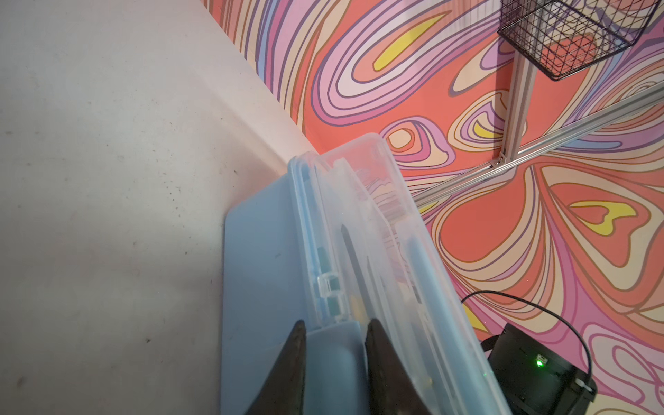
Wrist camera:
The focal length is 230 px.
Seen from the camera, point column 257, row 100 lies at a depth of 32.2 cm.
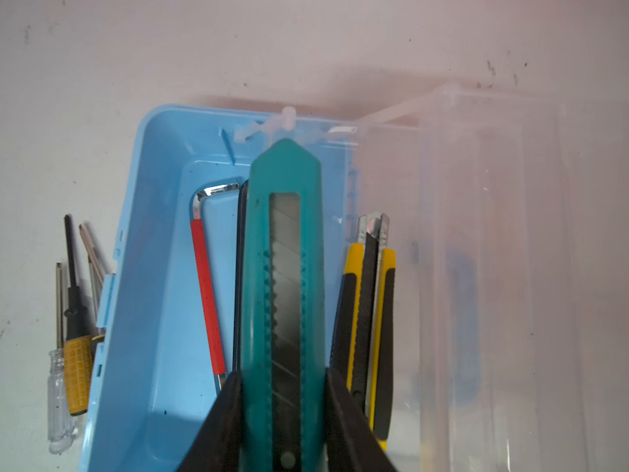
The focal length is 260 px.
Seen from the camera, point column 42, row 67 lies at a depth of 24.3 cm.
